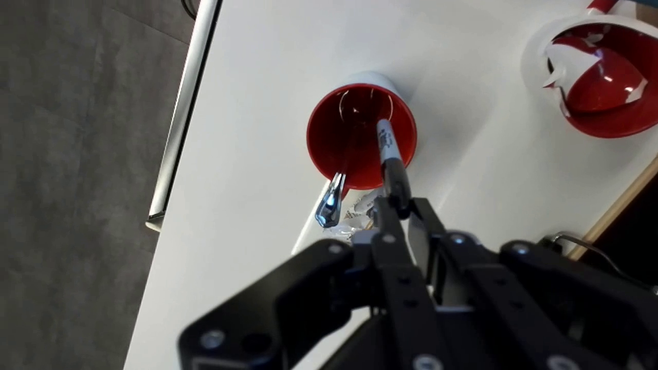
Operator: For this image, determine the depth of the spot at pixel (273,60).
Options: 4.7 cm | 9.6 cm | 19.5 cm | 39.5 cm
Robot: 39.5 cm
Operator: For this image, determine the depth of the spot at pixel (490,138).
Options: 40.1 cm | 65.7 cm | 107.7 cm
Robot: 40.1 cm
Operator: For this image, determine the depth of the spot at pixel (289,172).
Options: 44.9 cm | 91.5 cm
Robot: 44.9 cm
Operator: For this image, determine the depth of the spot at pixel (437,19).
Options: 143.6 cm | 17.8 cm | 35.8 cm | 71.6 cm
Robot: 35.8 cm
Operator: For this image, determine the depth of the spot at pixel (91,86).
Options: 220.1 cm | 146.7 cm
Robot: 146.7 cm
